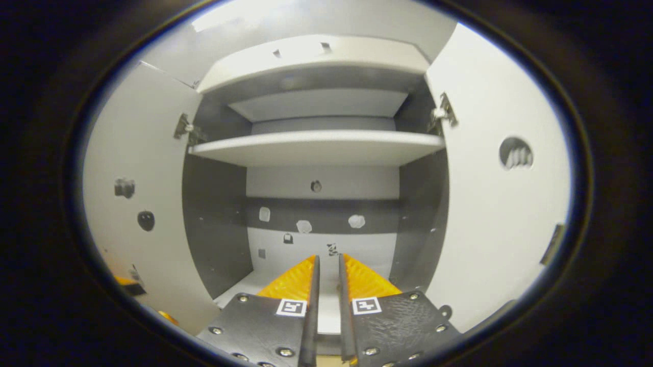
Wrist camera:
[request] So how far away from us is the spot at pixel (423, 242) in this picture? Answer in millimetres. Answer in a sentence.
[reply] The image puts the spot at pixel (423, 242) at a depth of 284 mm.
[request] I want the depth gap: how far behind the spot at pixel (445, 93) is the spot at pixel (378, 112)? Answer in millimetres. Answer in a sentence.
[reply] Along the optical axis, the spot at pixel (378, 112) is offset behind the spot at pixel (445, 93) by 267 mm.
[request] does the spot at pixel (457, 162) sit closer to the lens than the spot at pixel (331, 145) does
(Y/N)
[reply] Y
